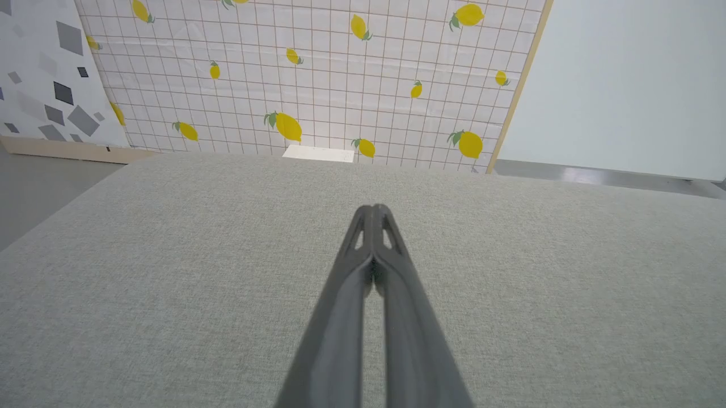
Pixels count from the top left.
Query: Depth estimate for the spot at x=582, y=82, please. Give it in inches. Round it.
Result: About 38 in
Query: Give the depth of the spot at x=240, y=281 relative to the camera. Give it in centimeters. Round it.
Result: About 23 cm
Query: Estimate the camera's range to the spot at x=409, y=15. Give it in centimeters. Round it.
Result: About 73 cm
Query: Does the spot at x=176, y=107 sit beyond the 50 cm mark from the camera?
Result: Yep
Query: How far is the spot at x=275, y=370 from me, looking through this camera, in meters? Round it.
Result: About 0.17 m
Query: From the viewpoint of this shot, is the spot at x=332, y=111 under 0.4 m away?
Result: Nope
